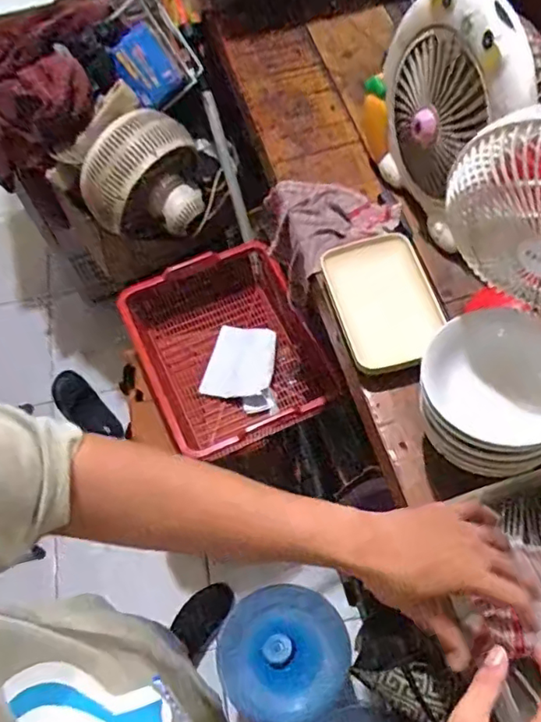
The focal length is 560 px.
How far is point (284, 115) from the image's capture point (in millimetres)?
965

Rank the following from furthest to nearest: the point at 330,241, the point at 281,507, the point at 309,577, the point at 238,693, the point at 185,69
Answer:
the point at 309,577 → the point at 185,69 → the point at 238,693 → the point at 330,241 → the point at 281,507

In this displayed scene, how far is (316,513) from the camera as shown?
43.2cm

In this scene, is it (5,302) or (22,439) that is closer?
(22,439)

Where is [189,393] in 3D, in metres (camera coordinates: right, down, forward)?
(-0.157, 0.069, 1.116)

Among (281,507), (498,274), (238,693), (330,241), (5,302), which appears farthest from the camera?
(5,302)

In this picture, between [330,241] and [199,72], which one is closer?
[330,241]

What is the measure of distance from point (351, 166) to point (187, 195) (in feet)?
1.413

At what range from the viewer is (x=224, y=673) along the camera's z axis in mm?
1095

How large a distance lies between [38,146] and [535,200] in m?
1.072

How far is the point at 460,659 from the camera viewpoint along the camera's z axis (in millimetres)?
424

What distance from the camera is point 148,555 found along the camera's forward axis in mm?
1372

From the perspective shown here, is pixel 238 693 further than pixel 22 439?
Yes

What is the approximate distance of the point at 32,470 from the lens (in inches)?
14.65

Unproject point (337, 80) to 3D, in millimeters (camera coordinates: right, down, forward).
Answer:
(109, -435, 956)

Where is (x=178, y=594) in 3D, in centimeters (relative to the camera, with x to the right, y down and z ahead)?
(-23.2, 58.9, 136.7)

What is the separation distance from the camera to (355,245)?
76.0cm

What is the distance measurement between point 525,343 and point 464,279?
0.190 m

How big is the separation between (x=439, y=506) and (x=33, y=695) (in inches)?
12.79

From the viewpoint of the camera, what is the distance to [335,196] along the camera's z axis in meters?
0.843

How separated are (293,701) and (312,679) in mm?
57

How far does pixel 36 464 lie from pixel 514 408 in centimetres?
45.6

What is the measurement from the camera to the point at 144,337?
3.836ft
